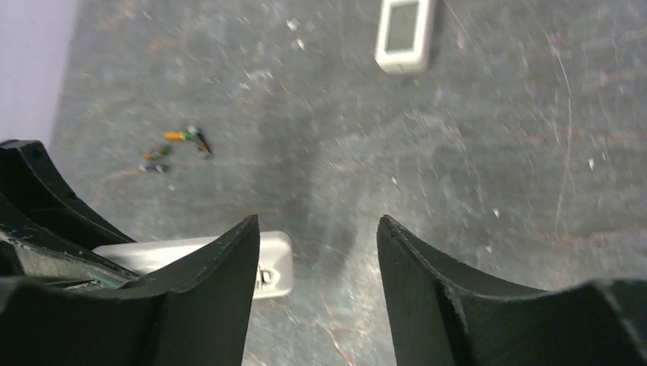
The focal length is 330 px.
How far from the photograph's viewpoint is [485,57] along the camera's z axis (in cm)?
22.4

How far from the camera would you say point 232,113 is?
346 millimetres

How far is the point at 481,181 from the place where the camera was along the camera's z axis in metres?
0.218

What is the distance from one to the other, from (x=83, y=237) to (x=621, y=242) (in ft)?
1.056

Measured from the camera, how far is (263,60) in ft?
1.083

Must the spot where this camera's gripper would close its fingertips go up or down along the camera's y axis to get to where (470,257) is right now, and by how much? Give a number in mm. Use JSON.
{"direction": "down", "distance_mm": 32}

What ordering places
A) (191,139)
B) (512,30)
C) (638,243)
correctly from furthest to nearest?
(191,139) → (512,30) → (638,243)

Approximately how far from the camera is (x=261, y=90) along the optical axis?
328mm

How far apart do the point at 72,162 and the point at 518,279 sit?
24.50 inches

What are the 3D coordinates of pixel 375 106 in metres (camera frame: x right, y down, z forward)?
(0.043, -0.062, 0.262)

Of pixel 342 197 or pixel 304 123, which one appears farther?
pixel 304 123

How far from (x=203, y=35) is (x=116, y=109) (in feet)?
0.625

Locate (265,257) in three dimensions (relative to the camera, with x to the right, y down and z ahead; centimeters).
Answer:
(-3.7, 4.8, 21.6)

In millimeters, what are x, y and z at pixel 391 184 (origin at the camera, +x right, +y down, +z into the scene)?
(52, 0, 250)

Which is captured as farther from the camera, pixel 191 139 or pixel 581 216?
pixel 191 139

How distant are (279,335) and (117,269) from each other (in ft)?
0.491

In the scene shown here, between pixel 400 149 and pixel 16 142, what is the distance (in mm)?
252

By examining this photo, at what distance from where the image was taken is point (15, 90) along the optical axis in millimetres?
589

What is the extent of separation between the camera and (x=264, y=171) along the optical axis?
31.6 cm

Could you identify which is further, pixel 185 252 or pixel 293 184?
pixel 293 184

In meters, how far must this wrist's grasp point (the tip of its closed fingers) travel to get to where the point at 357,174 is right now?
0.122

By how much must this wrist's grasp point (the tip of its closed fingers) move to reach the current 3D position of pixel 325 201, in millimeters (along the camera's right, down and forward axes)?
(5, -2, 128)

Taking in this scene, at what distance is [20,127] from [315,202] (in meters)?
0.650

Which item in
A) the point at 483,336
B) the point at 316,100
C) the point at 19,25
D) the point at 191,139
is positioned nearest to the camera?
the point at 483,336

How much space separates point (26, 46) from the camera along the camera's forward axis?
590mm

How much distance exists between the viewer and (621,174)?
182 millimetres

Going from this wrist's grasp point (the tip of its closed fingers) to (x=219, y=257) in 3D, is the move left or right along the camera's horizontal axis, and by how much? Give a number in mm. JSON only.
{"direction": "left", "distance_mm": 28}
